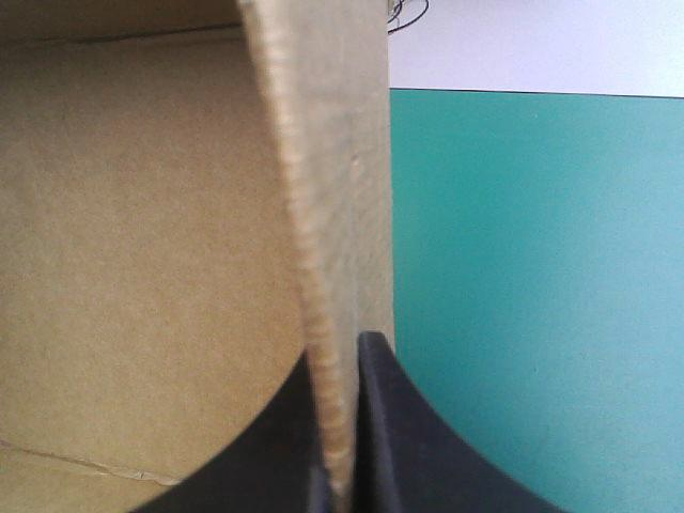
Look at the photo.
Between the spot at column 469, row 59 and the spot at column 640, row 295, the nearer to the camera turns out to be the spot at column 640, row 295.
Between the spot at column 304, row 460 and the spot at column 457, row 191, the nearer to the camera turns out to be the spot at column 304, row 460.
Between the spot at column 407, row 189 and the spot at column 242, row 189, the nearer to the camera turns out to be the spot at column 242, row 189.
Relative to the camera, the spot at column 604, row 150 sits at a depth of 44.1 cm.
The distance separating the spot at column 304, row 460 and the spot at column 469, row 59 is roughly 57.2 cm.
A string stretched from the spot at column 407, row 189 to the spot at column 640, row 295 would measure 21.2 cm.
